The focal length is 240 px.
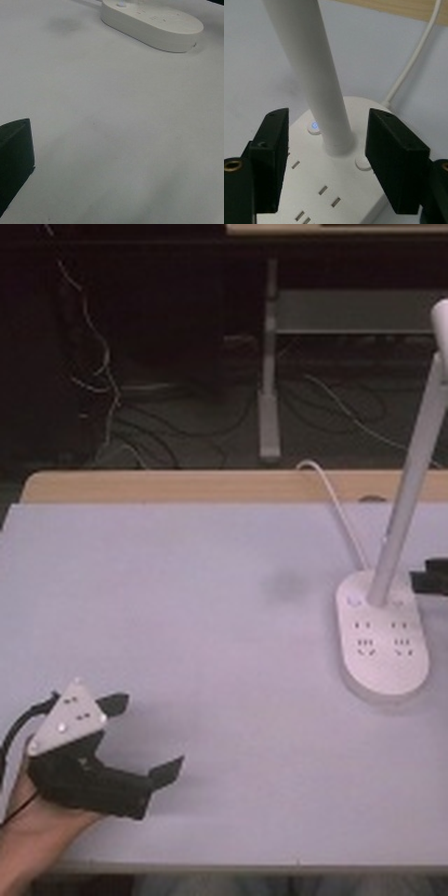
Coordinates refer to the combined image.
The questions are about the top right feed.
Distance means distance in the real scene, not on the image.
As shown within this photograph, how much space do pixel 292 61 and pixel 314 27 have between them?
0.020 metres

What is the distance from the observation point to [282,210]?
16.8 centimetres

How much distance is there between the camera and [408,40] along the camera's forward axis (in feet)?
0.965

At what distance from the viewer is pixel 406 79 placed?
259 mm

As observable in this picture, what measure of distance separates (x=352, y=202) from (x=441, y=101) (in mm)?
135

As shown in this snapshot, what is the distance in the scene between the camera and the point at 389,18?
1.069 feet

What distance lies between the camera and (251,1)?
458 mm

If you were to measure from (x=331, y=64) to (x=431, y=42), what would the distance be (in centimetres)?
20.4

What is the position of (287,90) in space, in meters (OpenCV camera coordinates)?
(-0.060, -0.027, 0.283)

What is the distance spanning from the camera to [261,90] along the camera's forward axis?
0.960 ft

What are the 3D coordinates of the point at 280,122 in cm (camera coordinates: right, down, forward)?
(-2.1, 0.4, 8.8)

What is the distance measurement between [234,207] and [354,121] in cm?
15.8

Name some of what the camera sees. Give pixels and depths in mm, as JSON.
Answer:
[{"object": "lamp stem", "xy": [314, 71], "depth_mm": 117}]

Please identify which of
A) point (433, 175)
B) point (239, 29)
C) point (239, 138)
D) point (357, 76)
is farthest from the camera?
point (239, 29)

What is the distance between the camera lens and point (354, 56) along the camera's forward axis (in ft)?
0.970

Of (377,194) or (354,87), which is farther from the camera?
(354,87)

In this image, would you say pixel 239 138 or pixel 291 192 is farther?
pixel 239 138

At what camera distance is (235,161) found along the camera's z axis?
0.219 feet
